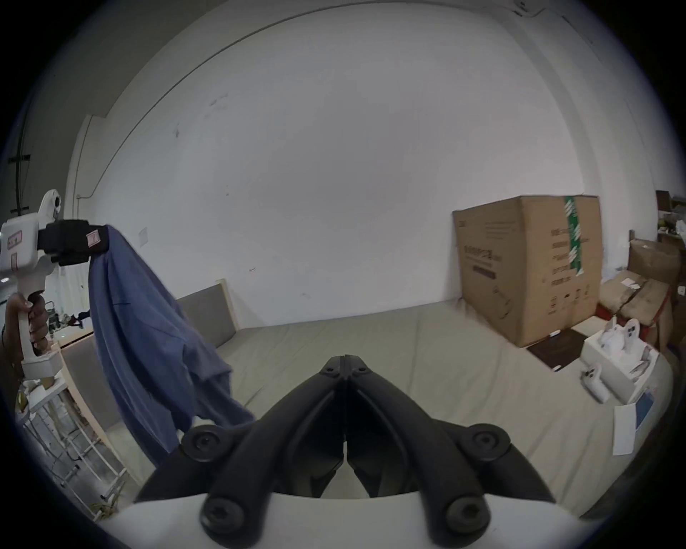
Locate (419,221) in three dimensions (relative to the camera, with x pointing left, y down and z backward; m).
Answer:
(-0.427, -0.295, -1.054)

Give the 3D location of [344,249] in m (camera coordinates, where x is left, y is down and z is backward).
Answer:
(-0.010, -0.145, -1.146)

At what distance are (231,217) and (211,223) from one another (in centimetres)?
19.6

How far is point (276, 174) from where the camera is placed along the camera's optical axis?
3.659 ft

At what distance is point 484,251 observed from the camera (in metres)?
0.733

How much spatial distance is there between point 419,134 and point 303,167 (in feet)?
2.332

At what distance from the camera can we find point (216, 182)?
1183mm

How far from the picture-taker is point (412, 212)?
1.051 meters

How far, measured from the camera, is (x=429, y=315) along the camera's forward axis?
949 millimetres

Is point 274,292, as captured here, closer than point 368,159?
No

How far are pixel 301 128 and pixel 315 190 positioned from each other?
438 mm

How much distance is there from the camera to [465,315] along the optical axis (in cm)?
85.4

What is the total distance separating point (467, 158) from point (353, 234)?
2.747 ft

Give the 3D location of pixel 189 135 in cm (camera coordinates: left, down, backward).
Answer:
(131.8, -119.8, -113.8)

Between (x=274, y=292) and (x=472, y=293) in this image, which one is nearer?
(x=472, y=293)

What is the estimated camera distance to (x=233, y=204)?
1.194 m

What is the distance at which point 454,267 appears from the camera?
1.073 meters

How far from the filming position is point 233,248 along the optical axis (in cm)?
125.3

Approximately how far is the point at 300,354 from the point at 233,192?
3.655 feet

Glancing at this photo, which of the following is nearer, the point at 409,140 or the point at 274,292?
the point at 409,140

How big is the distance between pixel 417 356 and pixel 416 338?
0.434ft
